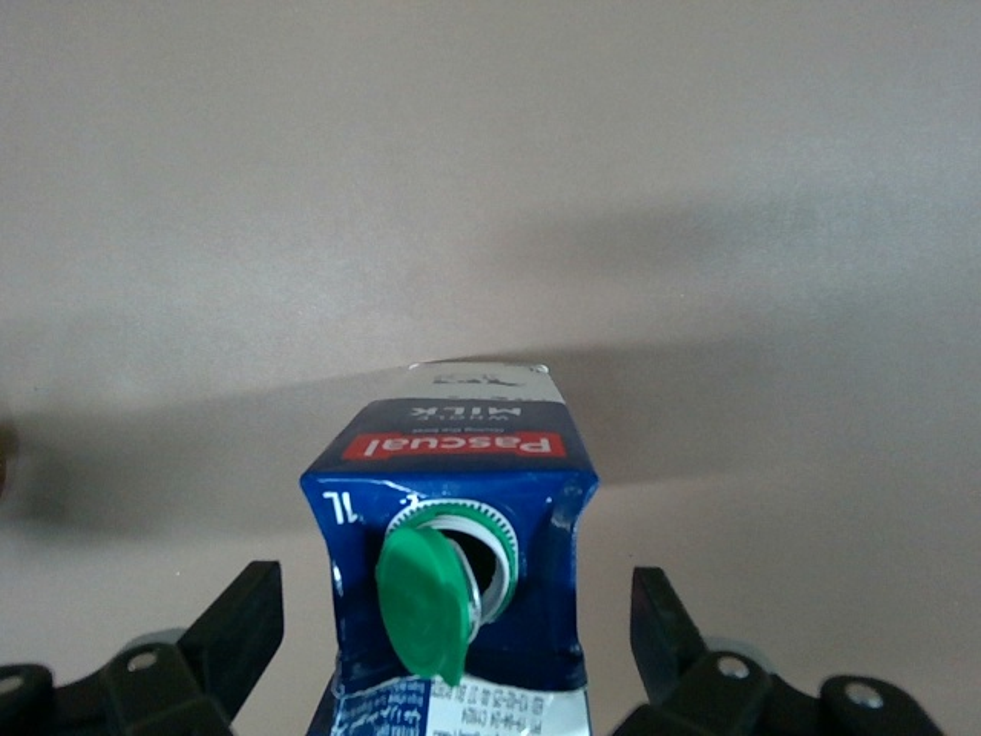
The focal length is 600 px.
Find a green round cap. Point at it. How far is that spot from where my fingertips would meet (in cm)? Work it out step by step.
Where the fingertips would meet: pixel (458, 599), depth ≈ 16.4 cm
Green round cap: pixel (423, 583), depth ≈ 12.3 cm
Ahead = object depth − fingertip depth = 12.3 − 16.4 = -4.1 cm
Right of the fingertips ≈ -0.5 cm
Down from the fingertips ≈ -1.9 cm
Distance = √(ahead² + right² + down²) = √((-4.1)² + (-0.5)² + (-1.9)²) = 4.5 cm
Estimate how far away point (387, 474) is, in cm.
13.7
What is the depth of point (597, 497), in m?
0.336
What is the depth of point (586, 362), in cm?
32.4
